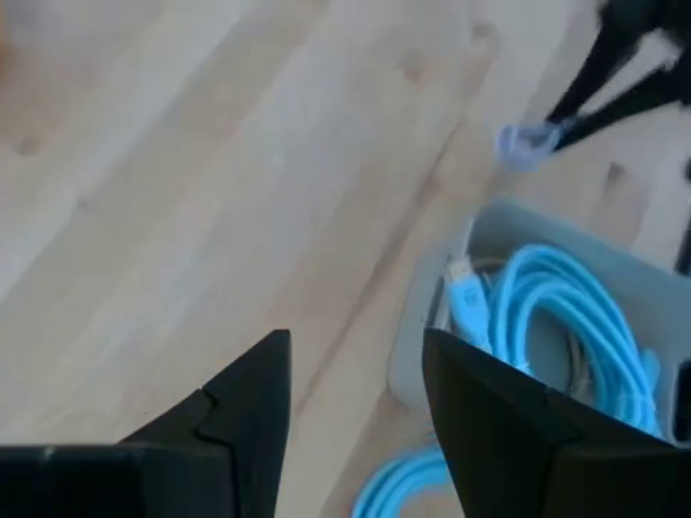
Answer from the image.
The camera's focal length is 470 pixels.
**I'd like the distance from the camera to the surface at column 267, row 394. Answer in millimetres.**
Roughly 76 millimetres

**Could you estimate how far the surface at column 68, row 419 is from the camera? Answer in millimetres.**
Roughly 260 millimetres

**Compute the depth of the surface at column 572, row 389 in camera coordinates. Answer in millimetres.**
Roughly 357 millimetres

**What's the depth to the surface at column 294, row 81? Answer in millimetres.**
Roughly 356 millimetres

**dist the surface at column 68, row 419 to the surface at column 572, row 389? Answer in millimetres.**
Roughly 345 millimetres

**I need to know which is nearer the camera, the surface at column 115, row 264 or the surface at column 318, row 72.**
The surface at column 115, row 264

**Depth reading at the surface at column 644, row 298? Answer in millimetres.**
Roughly 341 millimetres

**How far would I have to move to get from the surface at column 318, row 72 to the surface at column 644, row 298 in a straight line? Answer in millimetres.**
Roughly 290 millimetres

